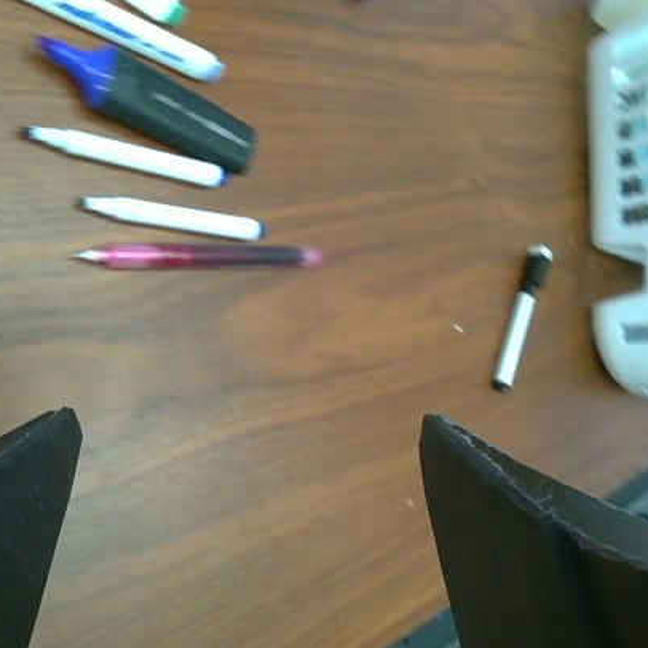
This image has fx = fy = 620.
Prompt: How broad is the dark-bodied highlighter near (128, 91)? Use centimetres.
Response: roughly 2.6 cm

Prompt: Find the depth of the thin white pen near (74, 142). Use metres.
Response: roughly 0.238 m

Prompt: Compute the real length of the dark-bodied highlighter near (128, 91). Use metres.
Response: roughly 0.097 m

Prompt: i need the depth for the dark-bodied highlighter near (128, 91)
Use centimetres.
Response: roughly 24.3 cm

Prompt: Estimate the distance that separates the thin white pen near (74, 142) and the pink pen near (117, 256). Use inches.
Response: roughly 1.8 in

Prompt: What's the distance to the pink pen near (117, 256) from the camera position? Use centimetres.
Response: roughly 24.7 cm

